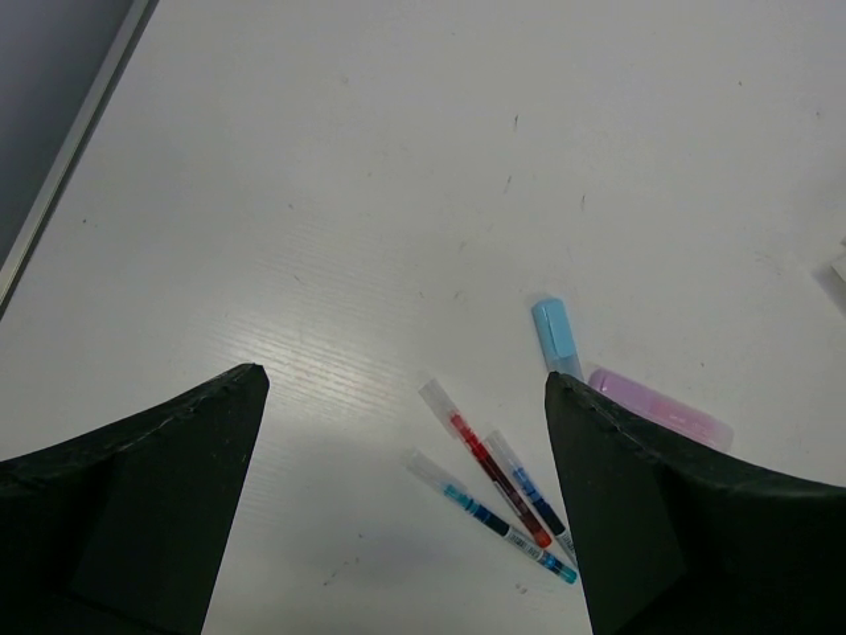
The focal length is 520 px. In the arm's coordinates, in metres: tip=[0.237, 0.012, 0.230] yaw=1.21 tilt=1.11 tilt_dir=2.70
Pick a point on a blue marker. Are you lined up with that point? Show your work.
Blue marker: pixel (555, 338)
Spot straight below the gripper: (362, 415)
Gap right in the picture ≈ 0.139 m
Gap up in the picture ≈ 0.059 m
Picture right, in the arm's axes = (cos(yaw), sin(yaw)) = (cos(1.21), sin(1.21)) = (0.353, 0.936)
Picture up, in the arm's axes = (-sin(yaw), cos(yaw)) = (-0.936, 0.353)
Move = gap right × picture right + gap up × picture up = 0.139 × (0.353, 0.936) + 0.059 × (-0.936, 0.353) = (-0.006, 0.151) m
Goal = tip + move = (0.237, 0.012) + (-0.006, 0.151) = (0.231, 0.163) m
Distance to move = √((-0.006)² + 0.151²) = 0.151 m
Lined up (within 0.02 m)? 0.151 ≥ 0.02, so no
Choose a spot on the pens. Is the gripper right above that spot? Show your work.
Pens: pixel (496, 478)
Spot straight below the gripper: (362, 415)
Gap right in the picture ≈ 0.095 m
Gap up in the picture ≈ -0.041 m
Picture right, in the arm's axes = (cos(yaw), sin(yaw)) = (cos(1.21), sin(1.21)) = (0.353, 0.936)
Picture up, in the arm's axes = (-sin(yaw), cos(yaw)) = (-0.936, 0.353)
Move = gap right × picture right + gap up × picture up = 0.095 × (0.353, 0.936) + (-0.041) × (-0.936, 0.353) = (0.072, 0.074) m
Goal = tip + move = (0.237, 0.012) + (0.072, 0.074) = (0.309, 0.086) m
Distance to move = √(0.072² + 0.074²) = 0.103 m
Lined up (within 0.02 m)? 0.103 ≥ 0.02, so no
